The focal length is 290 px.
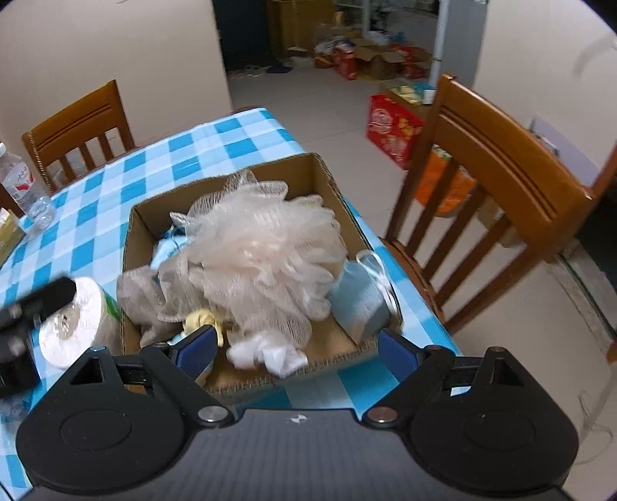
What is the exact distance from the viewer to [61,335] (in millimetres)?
206

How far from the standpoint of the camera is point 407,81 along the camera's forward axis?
2.561m

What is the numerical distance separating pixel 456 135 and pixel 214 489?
0.635m

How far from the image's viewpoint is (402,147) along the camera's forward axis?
1548mm

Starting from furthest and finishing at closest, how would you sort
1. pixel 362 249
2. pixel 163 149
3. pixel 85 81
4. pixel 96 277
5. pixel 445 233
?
1. pixel 85 81
2. pixel 445 233
3. pixel 163 149
4. pixel 96 277
5. pixel 362 249

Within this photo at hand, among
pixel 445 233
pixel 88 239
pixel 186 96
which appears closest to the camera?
pixel 88 239

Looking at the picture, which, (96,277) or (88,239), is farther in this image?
(88,239)

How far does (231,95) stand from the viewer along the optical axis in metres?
2.422

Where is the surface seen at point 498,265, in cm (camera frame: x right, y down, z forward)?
(103.5, 0.4, 123.4)

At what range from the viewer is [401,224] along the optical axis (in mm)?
768

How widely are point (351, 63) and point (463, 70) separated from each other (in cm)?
142.6

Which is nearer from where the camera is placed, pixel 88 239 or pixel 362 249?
pixel 362 249

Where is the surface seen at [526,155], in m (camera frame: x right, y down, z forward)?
(0.391, -0.186, 0.350)

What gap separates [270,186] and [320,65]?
3.480 meters

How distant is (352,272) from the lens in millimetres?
237

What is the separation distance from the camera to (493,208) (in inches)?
50.06

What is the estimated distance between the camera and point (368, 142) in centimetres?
181.8

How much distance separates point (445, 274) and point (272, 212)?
3.867 ft

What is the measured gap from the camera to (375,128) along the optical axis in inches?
66.82

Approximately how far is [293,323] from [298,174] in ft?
0.747

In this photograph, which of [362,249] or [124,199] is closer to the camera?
[362,249]

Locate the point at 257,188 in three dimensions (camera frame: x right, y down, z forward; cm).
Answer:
(-3.6, -6.6, 24.0)

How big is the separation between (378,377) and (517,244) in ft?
5.080
